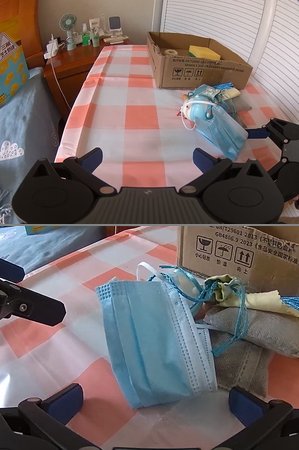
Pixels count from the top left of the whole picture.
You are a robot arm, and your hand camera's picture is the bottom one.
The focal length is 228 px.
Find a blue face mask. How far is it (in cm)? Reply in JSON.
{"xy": [155, 338], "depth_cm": 13.6}
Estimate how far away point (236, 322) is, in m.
0.15
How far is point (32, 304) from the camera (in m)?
0.12
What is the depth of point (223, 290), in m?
0.17
